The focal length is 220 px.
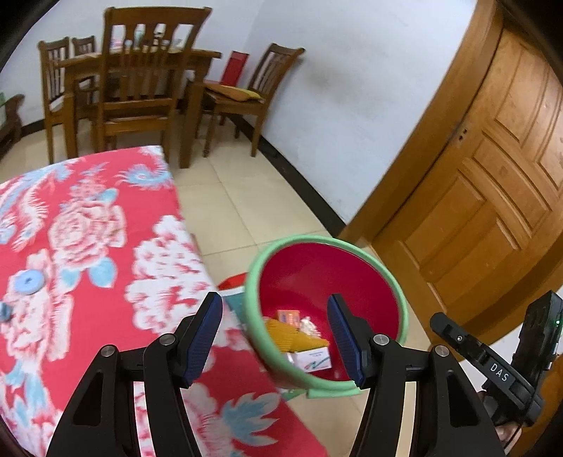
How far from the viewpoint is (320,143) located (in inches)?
47.86

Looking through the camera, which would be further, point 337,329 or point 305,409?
point 305,409

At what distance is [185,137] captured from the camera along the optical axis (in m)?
1.07

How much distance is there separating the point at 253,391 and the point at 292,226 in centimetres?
108.8

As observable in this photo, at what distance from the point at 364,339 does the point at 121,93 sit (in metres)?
1.05

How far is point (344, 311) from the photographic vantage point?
0.10 metres

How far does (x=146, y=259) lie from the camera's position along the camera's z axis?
20.1 centimetres

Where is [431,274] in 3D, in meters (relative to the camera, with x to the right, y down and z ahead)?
(0.890, 0.196, 1.007)

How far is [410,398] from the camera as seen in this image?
0.70m

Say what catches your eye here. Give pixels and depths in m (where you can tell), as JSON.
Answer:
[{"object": "small orange packet", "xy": [289, 316], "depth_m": 0.462}, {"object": "white carton", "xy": [315, 359], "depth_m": 0.400}, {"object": "red bin", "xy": [317, 278], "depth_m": 0.413}, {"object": "tiled floor", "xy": [225, 210], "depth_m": 1.120}, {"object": "wooden door", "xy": [493, 175]}, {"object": "white crumpled scrap", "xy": [310, 325], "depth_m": 0.469}]

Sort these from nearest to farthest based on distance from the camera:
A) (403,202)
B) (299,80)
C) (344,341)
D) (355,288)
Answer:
(344,341) → (355,288) → (403,202) → (299,80)

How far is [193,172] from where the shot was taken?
124.0 cm

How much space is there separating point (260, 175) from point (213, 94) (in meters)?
0.67

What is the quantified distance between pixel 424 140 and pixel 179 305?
104.1 cm

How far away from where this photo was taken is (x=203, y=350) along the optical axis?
83mm

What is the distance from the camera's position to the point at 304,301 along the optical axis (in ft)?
1.53

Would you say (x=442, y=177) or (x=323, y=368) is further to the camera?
(x=442, y=177)

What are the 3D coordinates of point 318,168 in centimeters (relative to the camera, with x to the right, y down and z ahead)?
(25.9, -44.8, 127.5)
